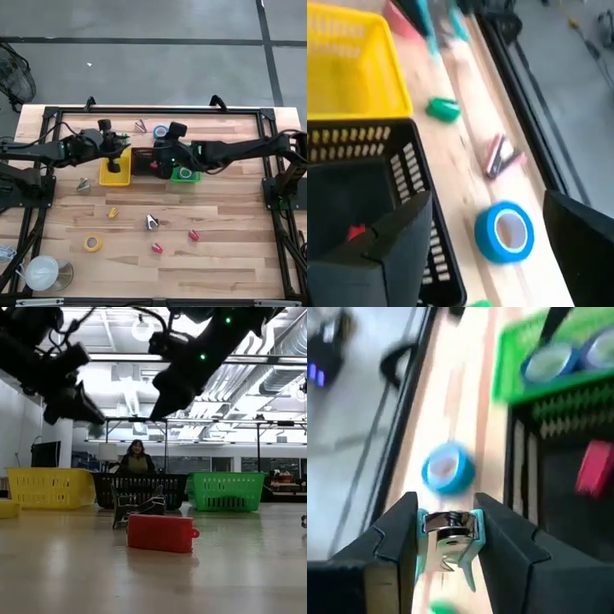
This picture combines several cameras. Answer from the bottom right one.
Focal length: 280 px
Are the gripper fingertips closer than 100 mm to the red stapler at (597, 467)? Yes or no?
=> no
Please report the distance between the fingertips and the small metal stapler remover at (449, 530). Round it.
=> The fingertips are 2 cm from the small metal stapler remover at (449, 530).
